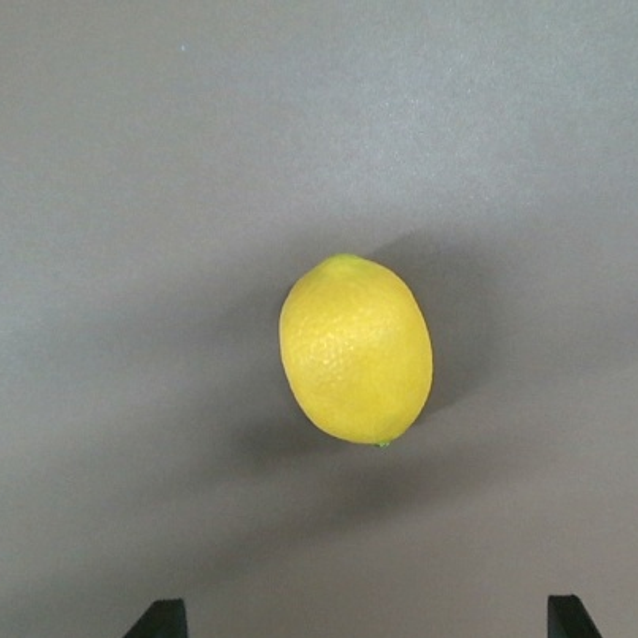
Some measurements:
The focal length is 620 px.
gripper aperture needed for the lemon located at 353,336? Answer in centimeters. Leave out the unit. 6.5
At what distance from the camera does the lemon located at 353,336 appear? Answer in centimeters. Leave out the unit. 25.1
